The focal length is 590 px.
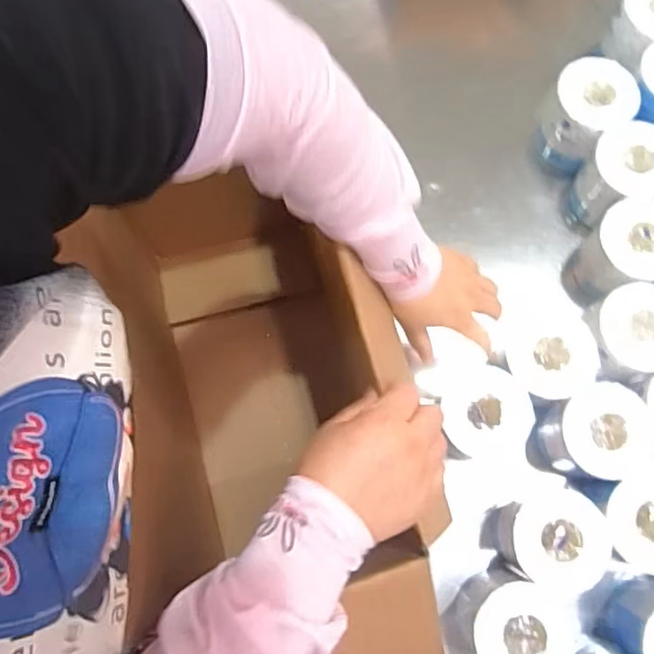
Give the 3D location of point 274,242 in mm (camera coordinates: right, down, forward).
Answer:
(-69, -116, 812)

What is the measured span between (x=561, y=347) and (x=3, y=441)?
0.571 meters

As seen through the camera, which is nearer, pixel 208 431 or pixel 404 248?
pixel 404 248

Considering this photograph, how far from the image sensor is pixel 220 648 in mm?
330

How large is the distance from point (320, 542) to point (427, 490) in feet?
0.273

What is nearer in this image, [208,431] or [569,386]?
[569,386]

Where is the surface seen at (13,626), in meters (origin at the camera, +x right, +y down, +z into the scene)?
(-0.113, 0.109, 0.225)

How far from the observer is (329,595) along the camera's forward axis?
1.176 ft

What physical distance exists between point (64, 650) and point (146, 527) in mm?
399

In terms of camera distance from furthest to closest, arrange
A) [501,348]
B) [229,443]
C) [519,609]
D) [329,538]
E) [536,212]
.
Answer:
[536,212]
[229,443]
[501,348]
[519,609]
[329,538]

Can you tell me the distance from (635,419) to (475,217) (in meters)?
0.340

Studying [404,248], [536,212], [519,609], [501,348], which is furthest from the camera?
[536,212]

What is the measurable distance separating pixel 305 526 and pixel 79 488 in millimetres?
145

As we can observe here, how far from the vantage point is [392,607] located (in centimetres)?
40.8

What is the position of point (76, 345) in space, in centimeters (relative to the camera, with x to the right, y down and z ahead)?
(-10.3, 0.8, 25.4)

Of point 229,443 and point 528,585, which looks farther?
point 229,443

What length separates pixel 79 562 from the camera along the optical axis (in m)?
0.253

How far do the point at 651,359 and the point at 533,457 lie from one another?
194 millimetres

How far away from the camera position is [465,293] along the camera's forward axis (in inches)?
21.40

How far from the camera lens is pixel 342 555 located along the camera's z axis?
1.189ft

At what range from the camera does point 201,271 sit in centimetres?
79.1

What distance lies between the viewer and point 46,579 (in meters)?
0.239

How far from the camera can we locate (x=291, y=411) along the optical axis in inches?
30.16
